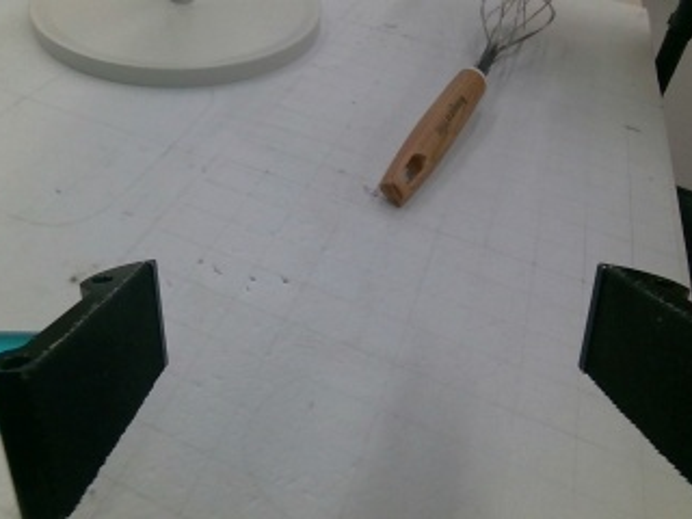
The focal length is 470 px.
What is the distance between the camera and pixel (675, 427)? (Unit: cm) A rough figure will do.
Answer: roughly 8 cm
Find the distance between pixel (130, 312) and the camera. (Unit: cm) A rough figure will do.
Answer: roughly 9 cm
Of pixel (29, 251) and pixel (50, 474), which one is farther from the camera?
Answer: pixel (29, 251)
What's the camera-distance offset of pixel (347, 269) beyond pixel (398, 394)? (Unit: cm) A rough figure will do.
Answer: roughly 4 cm
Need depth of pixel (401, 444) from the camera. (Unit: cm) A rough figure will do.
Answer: roughly 17 cm
